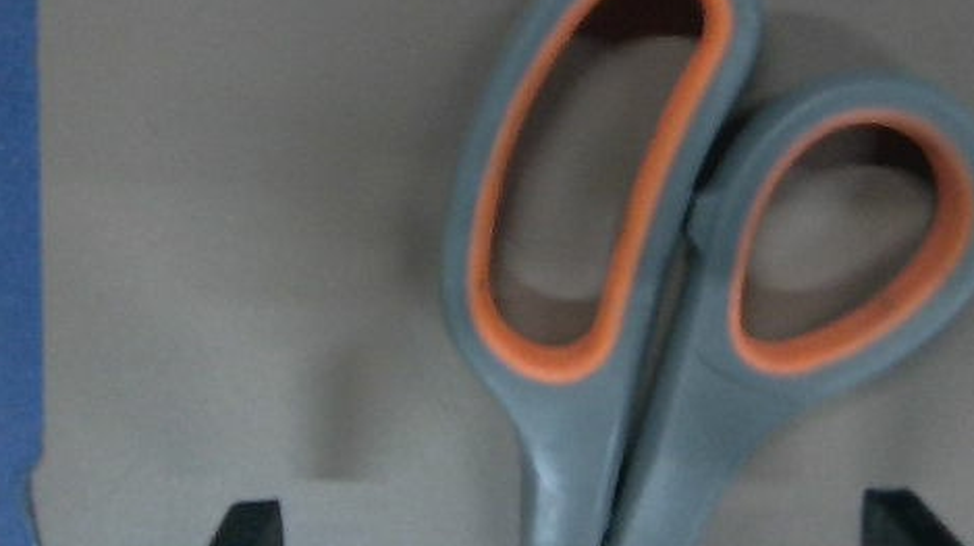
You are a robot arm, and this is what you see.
camera-to-scissors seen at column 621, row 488 distance ... 6 inches
